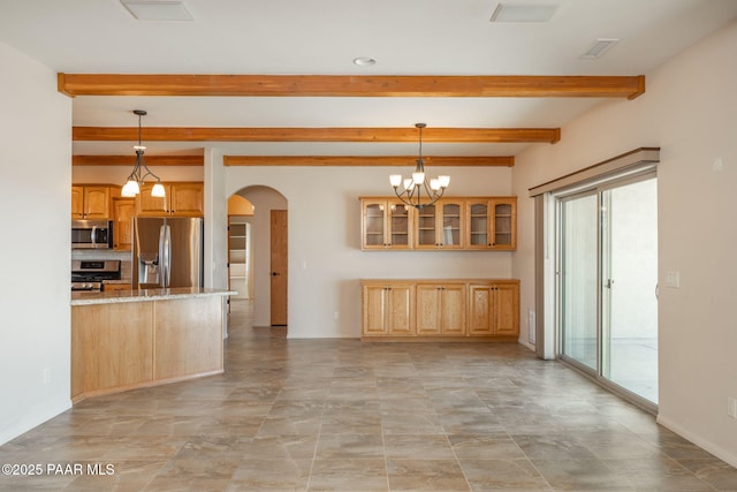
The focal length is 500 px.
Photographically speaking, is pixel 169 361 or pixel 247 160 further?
pixel 247 160

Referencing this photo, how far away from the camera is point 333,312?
7656 millimetres

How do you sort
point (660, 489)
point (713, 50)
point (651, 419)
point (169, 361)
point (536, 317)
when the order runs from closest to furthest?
1. point (660, 489)
2. point (713, 50)
3. point (651, 419)
4. point (169, 361)
5. point (536, 317)

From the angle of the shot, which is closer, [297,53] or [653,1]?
[653,1]

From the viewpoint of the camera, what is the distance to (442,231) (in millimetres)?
7371

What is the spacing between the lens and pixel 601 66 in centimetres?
385

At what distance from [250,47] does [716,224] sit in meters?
3.33

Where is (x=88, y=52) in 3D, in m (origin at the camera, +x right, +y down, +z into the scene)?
(-2.02, -1.40, 3.62)

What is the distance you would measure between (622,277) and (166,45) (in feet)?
14.0

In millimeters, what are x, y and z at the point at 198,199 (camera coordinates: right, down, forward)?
(-2454, -665, 7258)

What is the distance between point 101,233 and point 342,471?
19.5ft

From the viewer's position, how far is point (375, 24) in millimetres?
3152

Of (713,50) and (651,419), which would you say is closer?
(713,50)

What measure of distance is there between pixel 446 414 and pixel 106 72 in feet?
12.7

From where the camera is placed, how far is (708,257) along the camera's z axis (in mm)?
3332

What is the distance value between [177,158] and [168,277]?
1786 mm

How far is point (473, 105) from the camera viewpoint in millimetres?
4926

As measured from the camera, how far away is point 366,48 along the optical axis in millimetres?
3535

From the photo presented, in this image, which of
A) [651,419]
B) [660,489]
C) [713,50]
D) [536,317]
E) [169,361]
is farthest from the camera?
[536,317]

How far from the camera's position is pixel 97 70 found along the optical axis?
400 centimetres

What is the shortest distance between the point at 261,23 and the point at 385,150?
12.7ft

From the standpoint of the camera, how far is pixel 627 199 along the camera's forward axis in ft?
15.0

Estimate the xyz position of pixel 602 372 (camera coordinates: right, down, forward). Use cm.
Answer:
(230, 124, 493)
